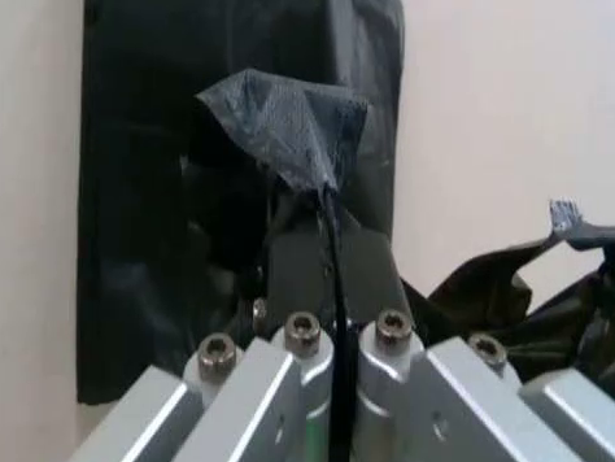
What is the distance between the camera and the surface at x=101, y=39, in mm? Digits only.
284
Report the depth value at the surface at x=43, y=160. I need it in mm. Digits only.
304
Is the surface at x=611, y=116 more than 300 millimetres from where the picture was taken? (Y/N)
Y
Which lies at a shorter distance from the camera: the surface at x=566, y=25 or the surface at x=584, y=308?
surface at x=584, y=308
